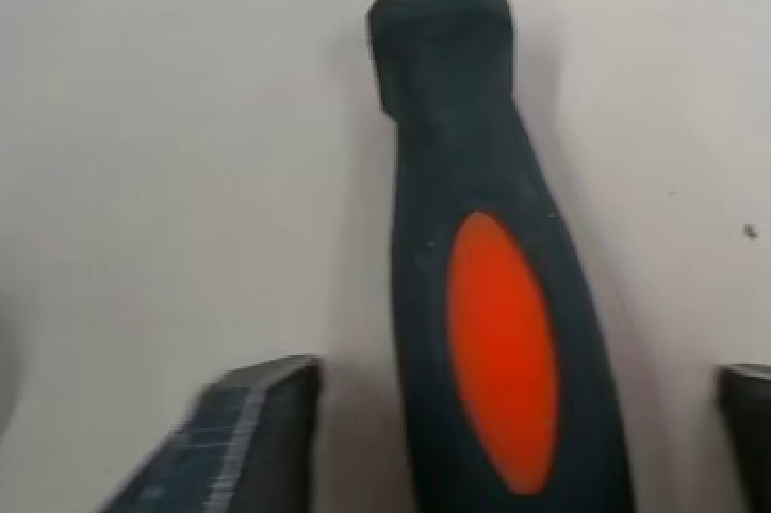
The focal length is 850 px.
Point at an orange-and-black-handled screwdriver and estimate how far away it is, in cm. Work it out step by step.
Location: (505, 375)
Edges: (392, 261), (567, 234)
Size in pixels = sqrt((567 - 392)^2 + (261 - 234)^2) = 177 px
Actual size ≈ 2.1 cm
Depth = focal length * actual size / size in pixels = 850 * 2.1 / 177 = 10.1 cm
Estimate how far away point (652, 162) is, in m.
0.124
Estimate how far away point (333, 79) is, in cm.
13.4
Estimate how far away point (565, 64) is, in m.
0.132
